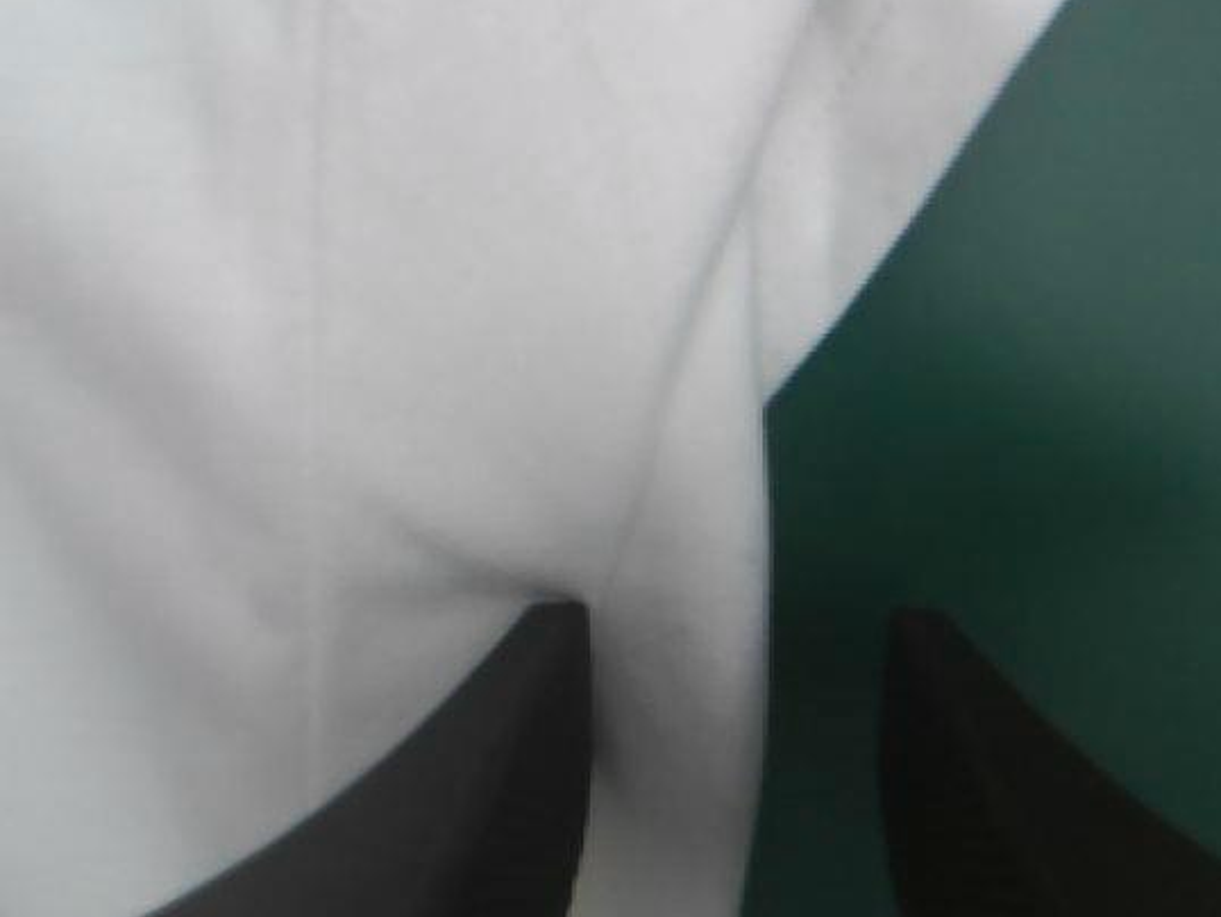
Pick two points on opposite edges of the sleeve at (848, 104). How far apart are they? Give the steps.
Real span ~ 1.9 cm
Edge pixels: (792, 64), (941, 171)
Apparent span = sqrt((941 - 792)**2 + (171 - 64)**2) = 183 px
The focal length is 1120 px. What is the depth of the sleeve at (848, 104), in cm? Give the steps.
Depth = focal length * real span / apparent span = 1120 * 1.9 / 183 = 11.6 cm
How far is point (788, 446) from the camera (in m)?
0.128
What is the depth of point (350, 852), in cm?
7.4
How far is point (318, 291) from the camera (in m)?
0.122
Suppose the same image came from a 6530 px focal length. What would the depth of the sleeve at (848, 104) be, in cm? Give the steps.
Depth = focal length * real span / apparent span = 6530 * 1.9 / 183 = 67.8 cm
